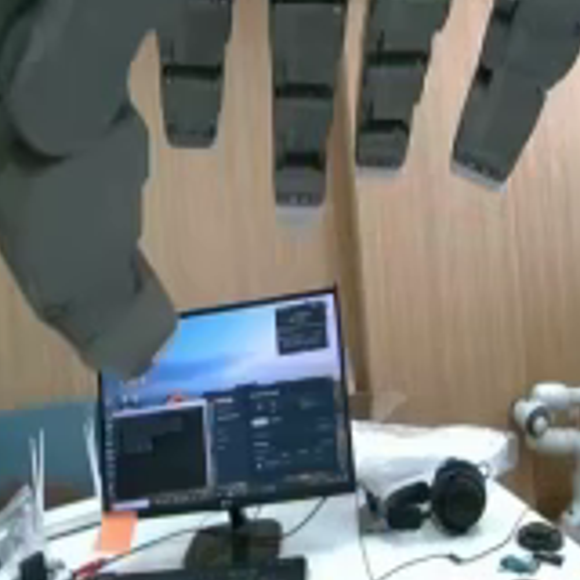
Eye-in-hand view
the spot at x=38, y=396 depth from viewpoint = 2.72 metres
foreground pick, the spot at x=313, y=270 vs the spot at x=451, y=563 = The spot at x=451, y=563
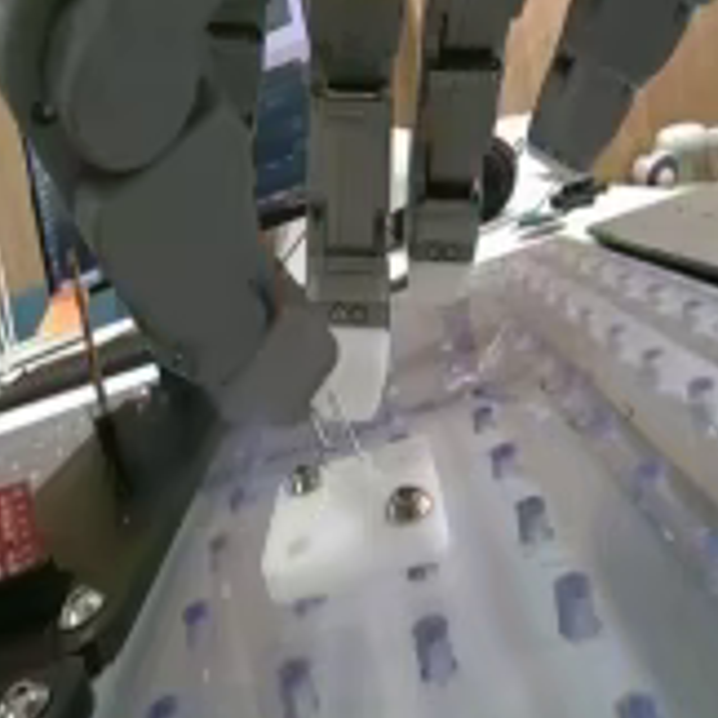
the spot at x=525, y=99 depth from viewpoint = 2.41 metres
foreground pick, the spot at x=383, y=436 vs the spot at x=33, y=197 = The spot at x=383, y=436
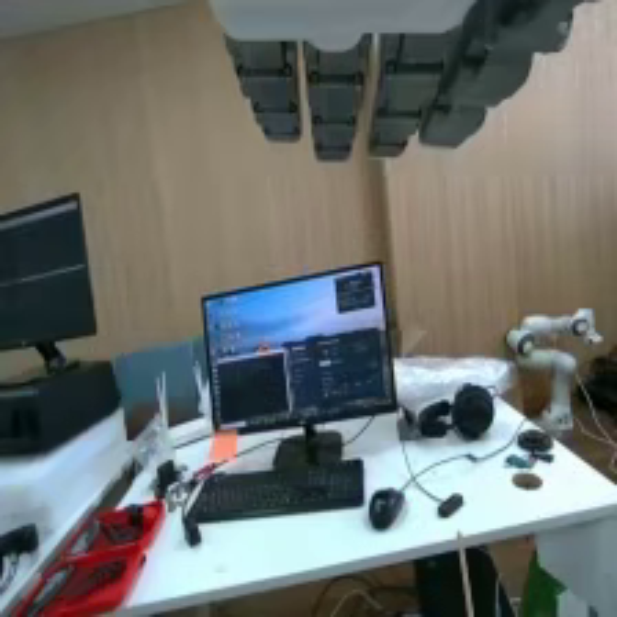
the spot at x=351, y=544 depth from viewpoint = 0.76 metres
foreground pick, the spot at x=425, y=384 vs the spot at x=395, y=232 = The spot at x=425, y=384
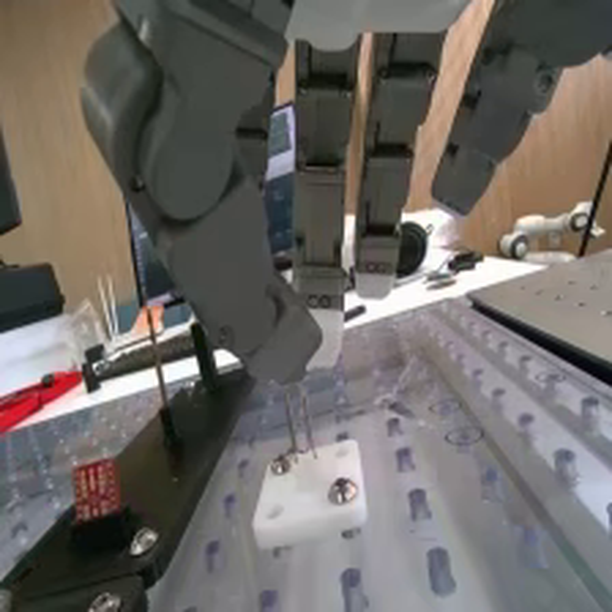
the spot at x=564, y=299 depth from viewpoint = 0.26 metres
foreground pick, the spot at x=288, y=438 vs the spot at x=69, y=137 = The spot at x=288, y=438
